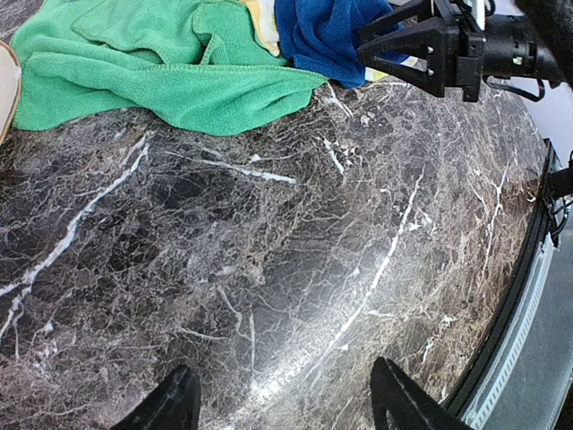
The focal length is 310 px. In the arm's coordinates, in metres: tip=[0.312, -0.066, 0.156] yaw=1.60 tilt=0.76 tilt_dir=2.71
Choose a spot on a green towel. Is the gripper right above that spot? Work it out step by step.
Green towel: at (185, 60)
Going straight down, the gripper lands at: (213, 331)
Gap right in the image ≈ -0.040 m
Gap up in the image ≈ 0.206 m
Image right, in the arm's axes = (cos(yaw), sin(yaw)) = (cos(1.60), sin(1.60)) = (-0.029, 1.000)
Image up, in the arm's axes = (-sin(yaw), cos(yaw)) = (-1.000, -0.029)
Move = gap right * image right + gap up * image up = -0.040 * (-0.029, 1.000) + 0.206 * (-1.000, -0.029) = (-0.205, -0.046) m
Target = tip + move = (0.312, -0.066) + (-0.205, -0.046) = (0.107, -0.112) m
Length of the move = sqrt((-0.205)^2 + (-0.046)^2) = 0.210 m
Lined up (within 0.02 m)? 0.210 >= 0.02, so no
